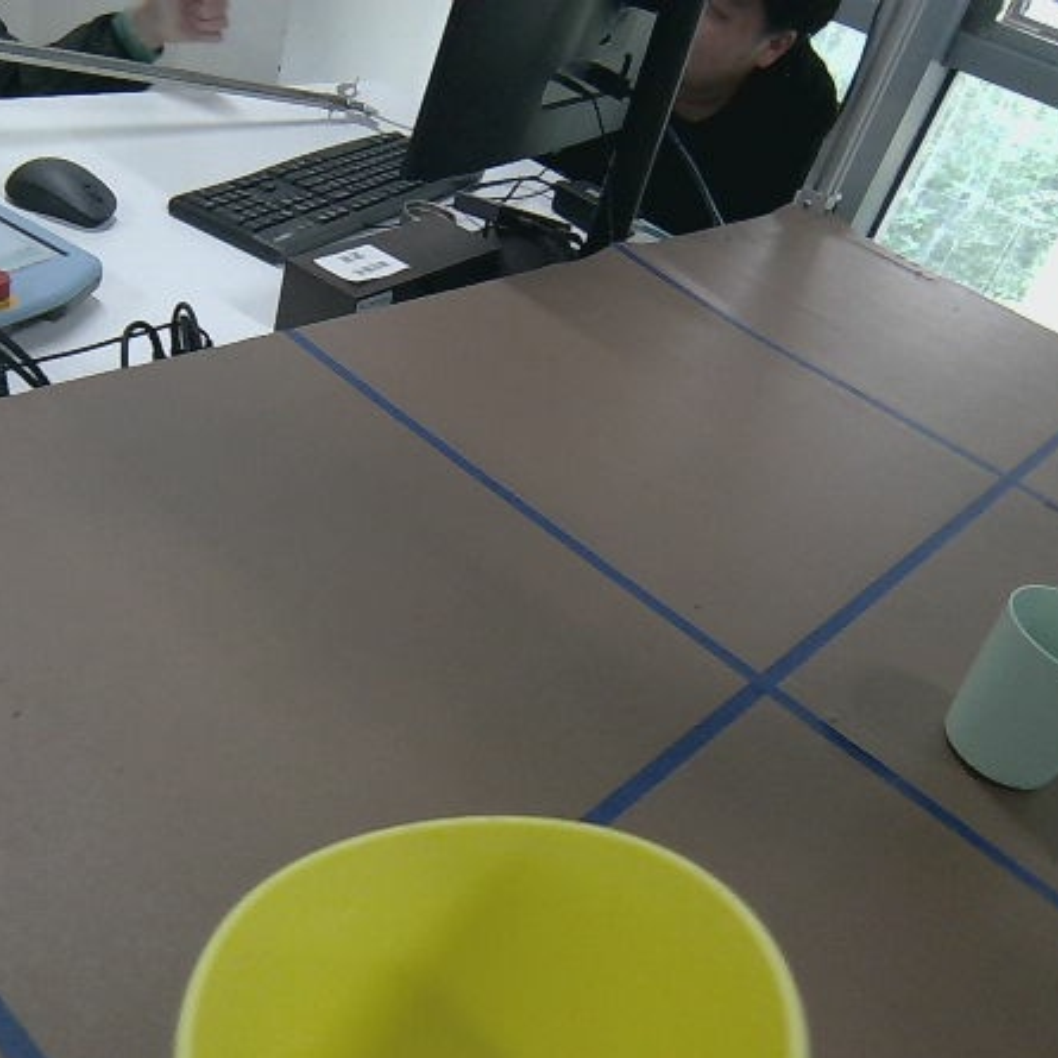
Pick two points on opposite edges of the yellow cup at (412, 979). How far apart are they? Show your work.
Real size ≈ 8.3 cm
Edge pixels: (191, 979), (790, 979)
Size in pixels = 790 − 191 = 599 px
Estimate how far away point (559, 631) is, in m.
0.582
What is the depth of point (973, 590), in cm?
71.2
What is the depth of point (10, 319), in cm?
83.2
